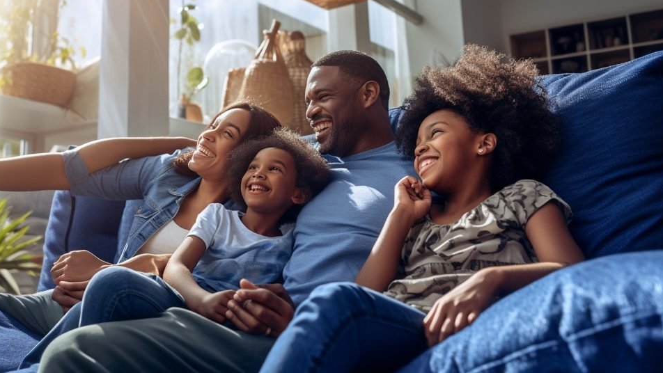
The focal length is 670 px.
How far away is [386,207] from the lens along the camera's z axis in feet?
4.52

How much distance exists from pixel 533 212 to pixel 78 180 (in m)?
1.11

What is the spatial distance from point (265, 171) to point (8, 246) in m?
1.53

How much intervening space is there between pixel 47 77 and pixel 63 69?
7cm

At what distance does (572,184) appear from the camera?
1222 millimetres

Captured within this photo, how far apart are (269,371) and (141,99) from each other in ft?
6.32

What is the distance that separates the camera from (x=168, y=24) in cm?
257

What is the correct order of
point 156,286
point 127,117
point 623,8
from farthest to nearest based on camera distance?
point 623,8 > point 127,117 > point 156,286

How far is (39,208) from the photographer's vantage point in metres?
2.91

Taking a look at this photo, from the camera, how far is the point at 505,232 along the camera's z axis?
113cm

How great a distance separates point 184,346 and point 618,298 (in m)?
0.63

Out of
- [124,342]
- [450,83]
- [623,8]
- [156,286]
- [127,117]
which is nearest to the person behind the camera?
[124,342]

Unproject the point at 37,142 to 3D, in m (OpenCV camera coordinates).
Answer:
(-1.35, -0.20, 3.07)

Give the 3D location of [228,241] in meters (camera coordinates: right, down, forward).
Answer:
(-0.22, 0.11, 1.41)

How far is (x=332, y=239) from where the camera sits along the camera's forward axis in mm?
1346

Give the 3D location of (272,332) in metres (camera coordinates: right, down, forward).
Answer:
(-0.10, 0.24, 1.12)

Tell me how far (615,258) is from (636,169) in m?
0.55

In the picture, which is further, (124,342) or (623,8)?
(623,8)

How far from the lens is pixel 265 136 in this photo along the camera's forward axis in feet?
5.43

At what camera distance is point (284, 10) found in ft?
13.1

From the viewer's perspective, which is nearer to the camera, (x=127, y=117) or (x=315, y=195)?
(x=315, y=195)

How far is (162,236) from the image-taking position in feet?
5.20

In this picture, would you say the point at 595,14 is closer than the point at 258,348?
No
